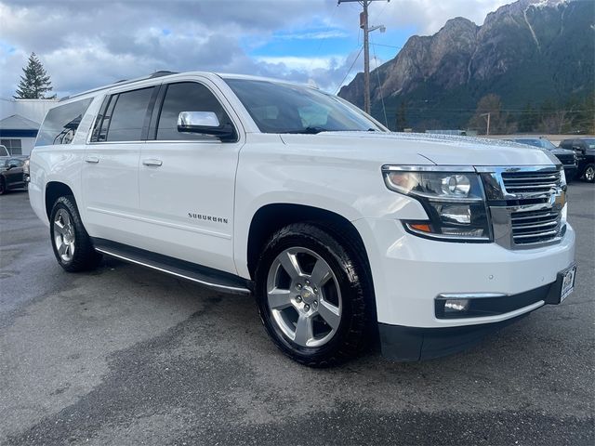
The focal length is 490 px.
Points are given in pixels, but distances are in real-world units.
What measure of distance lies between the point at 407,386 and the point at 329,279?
79 cm

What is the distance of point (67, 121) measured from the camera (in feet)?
18.3

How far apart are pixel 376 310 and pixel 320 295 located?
45cm

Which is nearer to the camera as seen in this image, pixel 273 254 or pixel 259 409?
pixel 259 409

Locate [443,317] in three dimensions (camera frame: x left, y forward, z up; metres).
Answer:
(-0.76, 2.54, -0.49)

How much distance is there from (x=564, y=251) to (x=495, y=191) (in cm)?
74

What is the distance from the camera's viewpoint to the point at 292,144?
124 inches

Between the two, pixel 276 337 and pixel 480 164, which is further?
pixel 276 337

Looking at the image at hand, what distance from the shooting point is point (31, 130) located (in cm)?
3838

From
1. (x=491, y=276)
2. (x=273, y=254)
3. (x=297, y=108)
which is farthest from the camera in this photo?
(x=297, y=108)

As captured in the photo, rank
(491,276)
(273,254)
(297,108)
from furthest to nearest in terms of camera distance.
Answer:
(297,108) > (273,254) > (491,276)

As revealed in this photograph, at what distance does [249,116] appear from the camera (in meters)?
3.56

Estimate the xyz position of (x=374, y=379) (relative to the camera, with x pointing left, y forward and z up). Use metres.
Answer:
(-0.47, 3.02, -0.96)

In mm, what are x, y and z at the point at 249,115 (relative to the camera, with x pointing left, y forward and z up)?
(348, 3568, 781)

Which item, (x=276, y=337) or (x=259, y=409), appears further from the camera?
(x=276, y=337)

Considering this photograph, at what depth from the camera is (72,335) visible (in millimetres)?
3742

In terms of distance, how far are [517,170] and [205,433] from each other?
2164mm

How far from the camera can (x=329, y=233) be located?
2.91 meters

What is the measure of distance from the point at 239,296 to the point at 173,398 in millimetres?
1903

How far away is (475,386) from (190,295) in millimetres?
2762

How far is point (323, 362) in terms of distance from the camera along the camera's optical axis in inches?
119

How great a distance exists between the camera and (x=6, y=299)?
468 centimetres

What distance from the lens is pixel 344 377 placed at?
9.93 feet
